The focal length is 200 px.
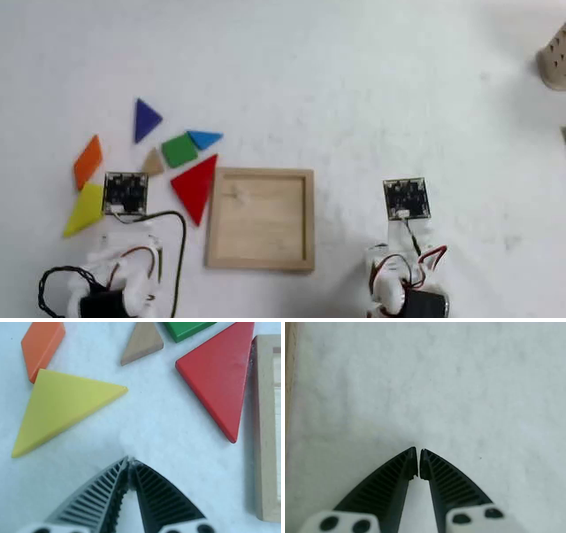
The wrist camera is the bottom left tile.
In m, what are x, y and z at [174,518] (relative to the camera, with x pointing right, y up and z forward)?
(0.014, -0.037, 0.083)

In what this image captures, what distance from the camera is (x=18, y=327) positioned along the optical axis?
6.37 inches

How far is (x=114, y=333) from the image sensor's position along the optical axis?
0.149m

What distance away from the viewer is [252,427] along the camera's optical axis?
0.423ft

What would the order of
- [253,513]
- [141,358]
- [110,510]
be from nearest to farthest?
[110,510] < [253,513] < [141,358]

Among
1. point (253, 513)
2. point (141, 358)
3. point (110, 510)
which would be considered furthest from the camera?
point (141, 358)

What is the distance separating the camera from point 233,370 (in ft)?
0.427

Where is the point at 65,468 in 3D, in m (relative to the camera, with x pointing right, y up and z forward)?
(-0.052, -0.028, 0.140)

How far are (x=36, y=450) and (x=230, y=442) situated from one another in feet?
0.433

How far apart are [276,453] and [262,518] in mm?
38

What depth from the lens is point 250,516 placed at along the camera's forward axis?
0.402 feet

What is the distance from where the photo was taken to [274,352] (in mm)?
133

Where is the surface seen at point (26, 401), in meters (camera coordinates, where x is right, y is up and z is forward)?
(-0.085, 0.020, 0.152)

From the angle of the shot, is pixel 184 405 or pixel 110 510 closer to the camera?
pixel 110 510

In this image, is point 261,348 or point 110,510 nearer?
point 110,510

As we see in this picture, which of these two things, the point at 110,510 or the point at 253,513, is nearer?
the point at 110,510

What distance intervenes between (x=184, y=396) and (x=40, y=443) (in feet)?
0.341

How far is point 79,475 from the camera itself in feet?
0.454

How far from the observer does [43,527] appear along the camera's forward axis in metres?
0.072

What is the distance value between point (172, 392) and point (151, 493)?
7.0 centimetres

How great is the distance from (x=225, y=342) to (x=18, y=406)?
15.3 centimetres

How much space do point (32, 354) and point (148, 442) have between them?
10.4 cm

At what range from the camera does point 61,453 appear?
0.142 m
